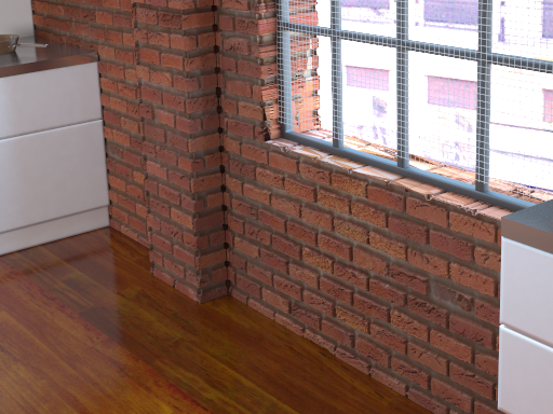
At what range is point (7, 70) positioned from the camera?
4.06 m

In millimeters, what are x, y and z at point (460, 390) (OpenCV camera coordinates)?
(537, 536, 2915)

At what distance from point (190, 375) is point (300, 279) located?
515mm

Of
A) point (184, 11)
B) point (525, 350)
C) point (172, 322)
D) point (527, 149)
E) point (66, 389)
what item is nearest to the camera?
point (525, 350)

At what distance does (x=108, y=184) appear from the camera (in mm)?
4552

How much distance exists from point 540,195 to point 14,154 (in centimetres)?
239

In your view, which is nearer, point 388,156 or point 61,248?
point 388,156

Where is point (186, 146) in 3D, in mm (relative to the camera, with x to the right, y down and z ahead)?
(-342, -231, 3581)

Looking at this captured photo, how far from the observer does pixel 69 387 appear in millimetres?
3198

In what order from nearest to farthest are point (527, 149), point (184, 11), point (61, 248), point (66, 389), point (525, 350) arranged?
1. point (525, 350)
2. point (66, 389)
3. point (184, 11)
4. point (61, 248)
5. point (527, 149)

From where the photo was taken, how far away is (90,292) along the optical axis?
3.90 metres

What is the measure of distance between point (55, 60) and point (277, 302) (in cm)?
154

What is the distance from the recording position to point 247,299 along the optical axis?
148 inches

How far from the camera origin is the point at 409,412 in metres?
3.03

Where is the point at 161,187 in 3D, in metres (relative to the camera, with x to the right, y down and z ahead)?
(-0.46, -0.08, 3.81)

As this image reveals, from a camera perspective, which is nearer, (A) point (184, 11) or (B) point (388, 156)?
(B) point (388, 156)

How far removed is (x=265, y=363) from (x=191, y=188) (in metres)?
0.73

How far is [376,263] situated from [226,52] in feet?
3.25

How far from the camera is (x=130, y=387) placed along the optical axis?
319cm

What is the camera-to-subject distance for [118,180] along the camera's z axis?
174 inches

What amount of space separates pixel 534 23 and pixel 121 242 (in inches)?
133

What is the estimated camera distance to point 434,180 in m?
2.88
